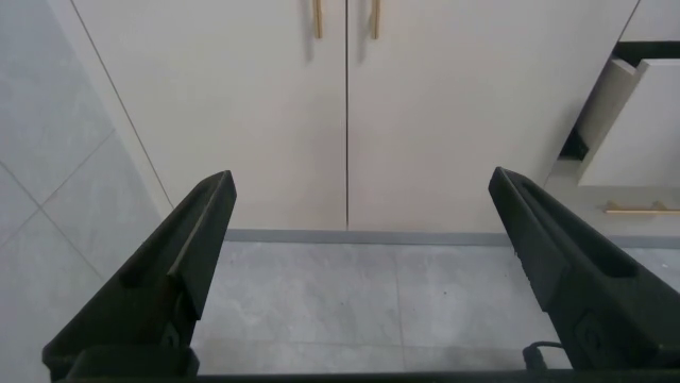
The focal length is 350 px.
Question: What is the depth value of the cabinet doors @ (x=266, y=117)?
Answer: Maybe 666 mm.

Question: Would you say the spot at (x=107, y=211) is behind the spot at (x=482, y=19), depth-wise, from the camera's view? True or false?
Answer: true

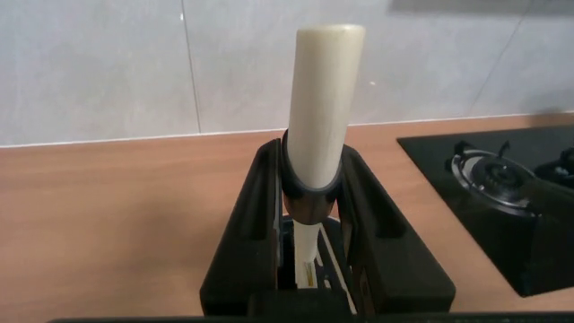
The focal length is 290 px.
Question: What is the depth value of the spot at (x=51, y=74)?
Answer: Maybe 587 mm.

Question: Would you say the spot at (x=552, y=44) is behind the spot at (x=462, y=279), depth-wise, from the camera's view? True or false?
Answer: true

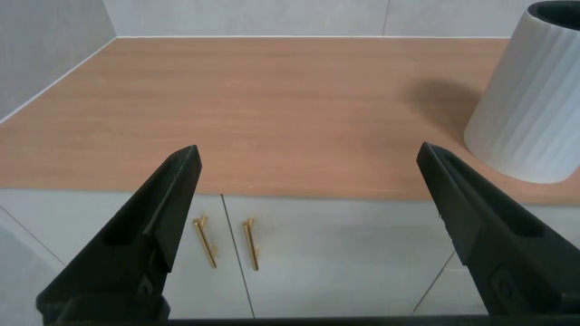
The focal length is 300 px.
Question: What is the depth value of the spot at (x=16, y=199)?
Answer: Maybe 502 mm.

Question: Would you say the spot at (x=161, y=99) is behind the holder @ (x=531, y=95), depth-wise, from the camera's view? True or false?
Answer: true

